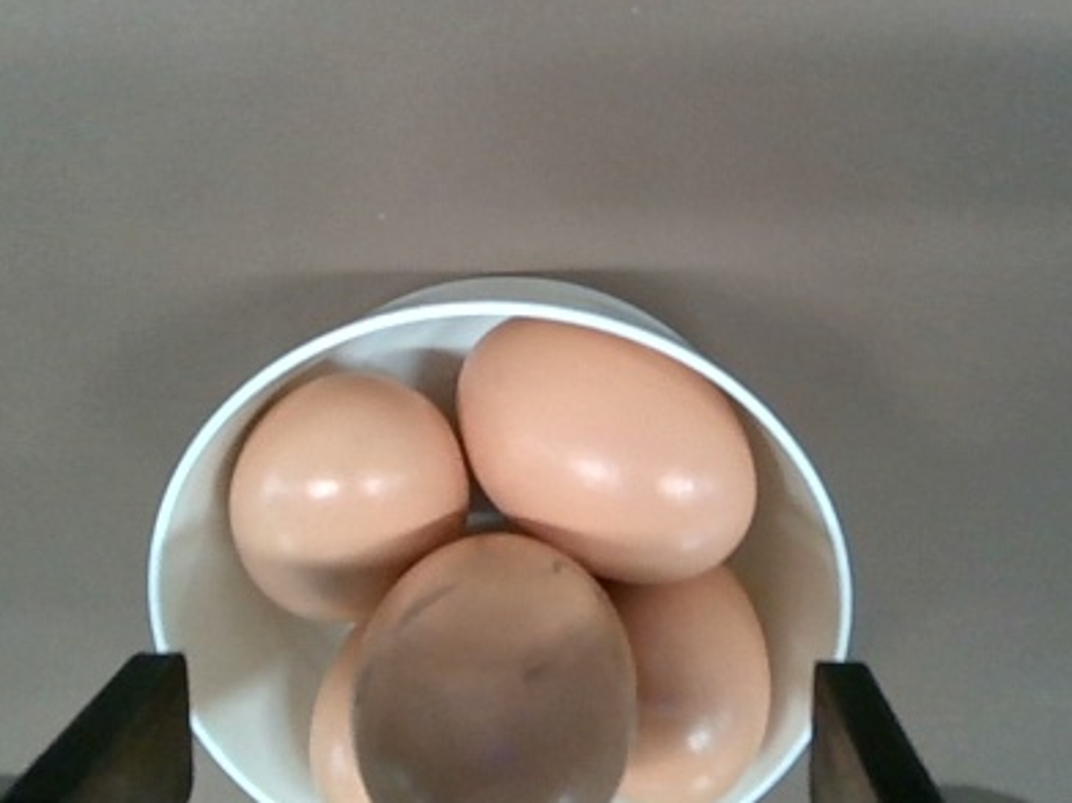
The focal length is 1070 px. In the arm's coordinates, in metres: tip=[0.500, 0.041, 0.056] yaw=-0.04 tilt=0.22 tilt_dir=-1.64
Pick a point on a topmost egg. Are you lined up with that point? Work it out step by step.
Topmost egg: pixel (489, 700)
Going straight down, the gripper lands at: (509, 683)
Error right in the picture ≈ -0.001 m
Error up in the picture ≈ 0.012 m
Picture right, in the arm's axes = (cos(yaw), sin(yaw)) = (cos(-0.04), sin(-0.04)) = (0.999, -0.040)
Picture up, in the arm's axes = (-sin(yaw), cos(yaw)) = (0.040, 0.999)
Move = error right × picture right + error up × picture up = -0.001 × (0.999, -0.040) + 0.012 × (0.040, 0.999) = (-0.001, 0.012) m
Goal = tip + move = (0.500, 0.041) + (-0.001, 0.012) = (0.499, 0.053) m
Length of the move = √((-0.001)² + 0.012²) = 0.012 m
Lined up (within 0.02 m)? 0.012 < 0.02, so yes
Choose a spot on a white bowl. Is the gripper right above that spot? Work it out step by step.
White bowl: pixel (245, 650)
Going straight down, the gripper lands at: (509, 683)
Error right in the picture ≈ -0.051 m
Error up in the picture ≈ -0.016 m (as if seen from straight overhead; perspective puts the point's pixel above the landing spot)
Picture right, in the arm's axes = (cos(yaw), sin(yaw)) = (cos(-0.04), sin(-0.04)) = (0.999, -0.040)
Picture up, in the arm's axes = (-sin(yaw), cos(yaw)) = (0.040, 0.999)
Move = error right × picture right + error up × picture up = -0.051 × (0.999, -0.040) + (-0.016) × (0.040, 0.999) = (-0.052, -0.014) m
Goal = tip + move = (0.500, 0.041) + (-0.052, -0.014) = (0.448, 0.027) m
Length of the move = √((-0.052)² + (-0.014)²) = 0.054 m
Lined up (within 0.02 m)? 0.054 ≥ 0.02, so no
